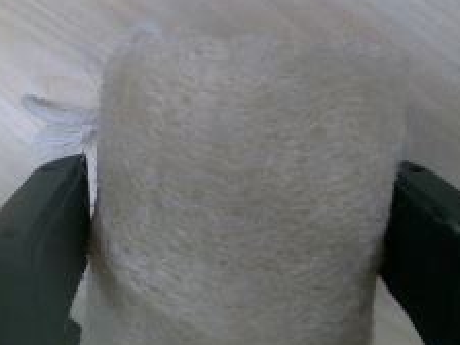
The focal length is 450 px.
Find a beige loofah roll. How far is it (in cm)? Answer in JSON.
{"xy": [251, 122], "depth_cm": 7.2}
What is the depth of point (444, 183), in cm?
8.5
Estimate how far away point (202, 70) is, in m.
0.07
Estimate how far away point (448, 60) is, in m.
0.11
